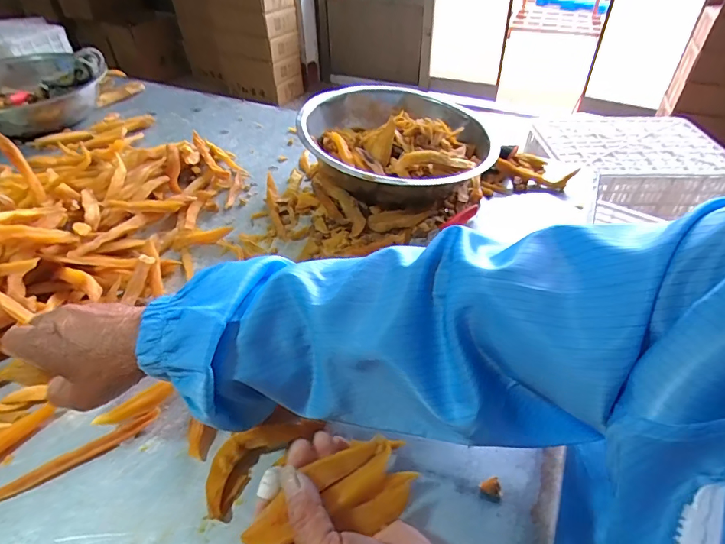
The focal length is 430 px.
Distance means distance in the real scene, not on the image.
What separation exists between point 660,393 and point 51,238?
572 mm

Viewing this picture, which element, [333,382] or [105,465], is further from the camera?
[105,465]

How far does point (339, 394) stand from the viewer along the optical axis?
12.60 inches

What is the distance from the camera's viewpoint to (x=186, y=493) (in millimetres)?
359

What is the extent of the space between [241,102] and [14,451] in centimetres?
77.2

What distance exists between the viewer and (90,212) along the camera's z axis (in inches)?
22.80

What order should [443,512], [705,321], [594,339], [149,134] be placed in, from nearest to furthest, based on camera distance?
[705,321] → [594,339] → [443,512] → [149,134]

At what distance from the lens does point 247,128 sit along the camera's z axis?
2.889 feet

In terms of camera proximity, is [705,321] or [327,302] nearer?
[705,321]

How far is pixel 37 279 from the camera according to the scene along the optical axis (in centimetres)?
50.1

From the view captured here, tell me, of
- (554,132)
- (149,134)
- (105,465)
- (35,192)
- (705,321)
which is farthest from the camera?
(554,132)

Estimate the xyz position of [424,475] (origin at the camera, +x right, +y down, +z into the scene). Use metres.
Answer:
(0.052, 0.170, 0.361)

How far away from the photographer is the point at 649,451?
0.21 m

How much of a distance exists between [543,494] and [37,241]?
554mm

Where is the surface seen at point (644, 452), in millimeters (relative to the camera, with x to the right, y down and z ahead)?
(140, 90, 212)

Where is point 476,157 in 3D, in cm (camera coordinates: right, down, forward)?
(17.3, -17.5, 65.4)

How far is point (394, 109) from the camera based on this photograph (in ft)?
2.56

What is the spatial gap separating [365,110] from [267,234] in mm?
306

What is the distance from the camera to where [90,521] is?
1.132ft

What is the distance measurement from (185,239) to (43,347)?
29.0cm

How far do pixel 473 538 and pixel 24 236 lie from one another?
51.7 centimetres

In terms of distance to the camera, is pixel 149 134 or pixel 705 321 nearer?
pixel 705 321

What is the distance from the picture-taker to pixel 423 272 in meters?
0.29
